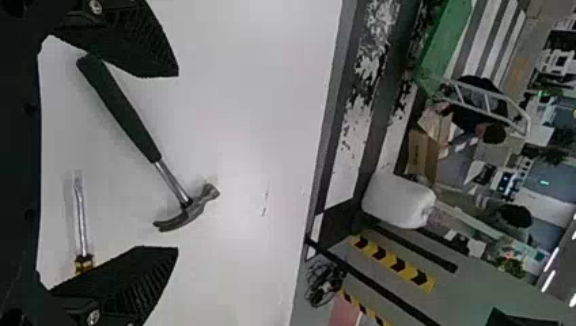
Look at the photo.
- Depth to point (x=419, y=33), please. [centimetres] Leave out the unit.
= 238.9
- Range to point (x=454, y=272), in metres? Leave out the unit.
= 2.214
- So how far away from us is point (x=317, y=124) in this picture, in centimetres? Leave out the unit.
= 59.4
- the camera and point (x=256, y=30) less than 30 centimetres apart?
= no
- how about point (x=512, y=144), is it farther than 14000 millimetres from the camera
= no
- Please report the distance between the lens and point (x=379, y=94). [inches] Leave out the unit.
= 89.5
